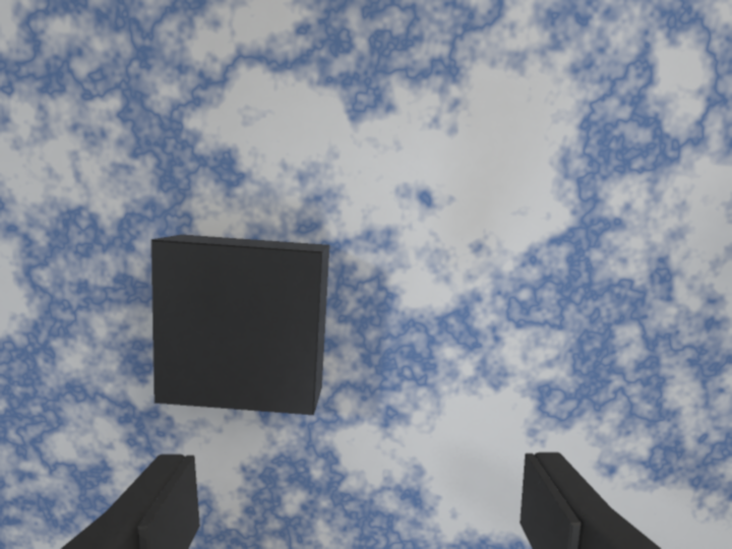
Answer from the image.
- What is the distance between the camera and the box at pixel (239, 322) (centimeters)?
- 17.4 cm
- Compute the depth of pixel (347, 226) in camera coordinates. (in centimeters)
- 19.5 cm
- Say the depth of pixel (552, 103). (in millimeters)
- 184 mm
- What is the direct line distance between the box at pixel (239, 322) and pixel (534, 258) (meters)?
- 0.136 m
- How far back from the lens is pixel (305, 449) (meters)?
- 0.215 m
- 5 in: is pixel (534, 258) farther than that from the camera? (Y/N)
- Y
